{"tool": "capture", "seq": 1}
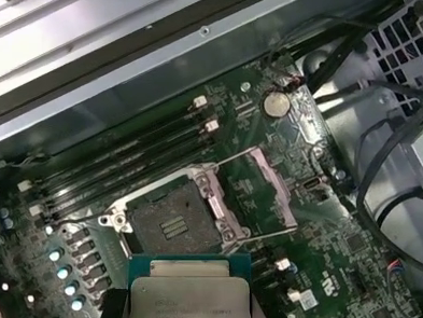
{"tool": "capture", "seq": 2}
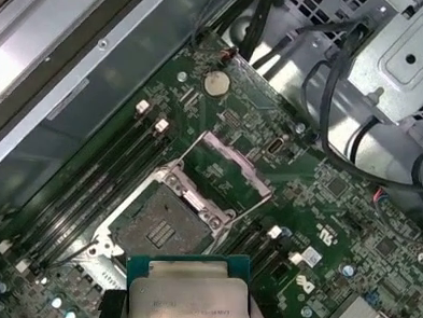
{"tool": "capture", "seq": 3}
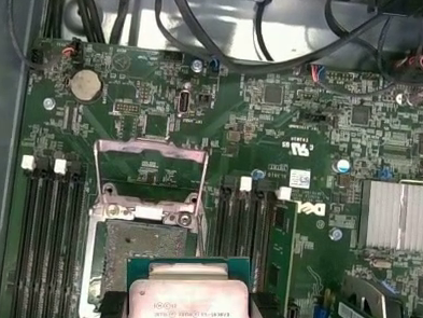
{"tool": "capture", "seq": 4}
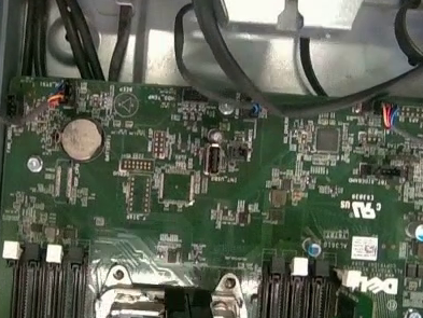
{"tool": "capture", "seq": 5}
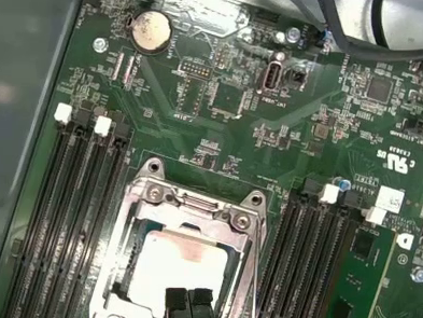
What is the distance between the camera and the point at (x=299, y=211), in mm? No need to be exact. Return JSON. {"estimate_mm": 226}
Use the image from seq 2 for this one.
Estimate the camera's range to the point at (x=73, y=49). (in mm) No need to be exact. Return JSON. {"estimate_mm": 181}
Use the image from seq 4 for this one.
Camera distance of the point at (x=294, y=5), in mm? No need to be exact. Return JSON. {"estimate_mm": 138}
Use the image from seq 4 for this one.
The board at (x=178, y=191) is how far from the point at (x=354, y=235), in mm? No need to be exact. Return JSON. {"estimate_mm": 91}
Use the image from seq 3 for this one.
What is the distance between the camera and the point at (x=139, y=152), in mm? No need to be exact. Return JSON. {"estimate_mm": 275}
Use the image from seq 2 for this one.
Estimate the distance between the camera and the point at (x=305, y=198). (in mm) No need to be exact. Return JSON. {"estimate_mm": 342}
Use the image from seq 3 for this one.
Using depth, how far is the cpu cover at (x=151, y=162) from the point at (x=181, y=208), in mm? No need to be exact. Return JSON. {"estimate_mm": 36}
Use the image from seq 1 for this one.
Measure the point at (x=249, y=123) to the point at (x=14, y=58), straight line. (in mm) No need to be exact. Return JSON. {"estimate_mm": 207}
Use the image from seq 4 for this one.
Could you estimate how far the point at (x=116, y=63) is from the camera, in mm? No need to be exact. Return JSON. {"estimate_mm": 221}
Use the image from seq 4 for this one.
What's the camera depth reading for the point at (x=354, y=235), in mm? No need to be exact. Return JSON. {"estimate_mm": 224}
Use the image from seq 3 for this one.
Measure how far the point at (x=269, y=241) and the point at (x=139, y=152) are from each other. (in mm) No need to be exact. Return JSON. {"estimate_mm": 99}
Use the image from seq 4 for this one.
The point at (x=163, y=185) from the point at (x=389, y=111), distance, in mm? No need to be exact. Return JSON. {"estimate_mm": 111}
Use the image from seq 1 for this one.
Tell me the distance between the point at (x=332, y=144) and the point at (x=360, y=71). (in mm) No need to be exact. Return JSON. {"estimate_mm": 72}
